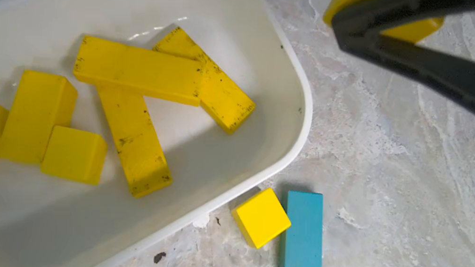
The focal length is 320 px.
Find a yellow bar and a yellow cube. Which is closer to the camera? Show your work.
Yellow bar: pixel (158, 75), depth: about 23.3 cm
Yellow cube: pixel (76, 149), depth: about 21.1 cm
Compare the depths: 21.1 < 23.3
Closer: yellow cube
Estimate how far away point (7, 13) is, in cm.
19.4
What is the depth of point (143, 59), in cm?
23.4
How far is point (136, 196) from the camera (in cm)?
23.2
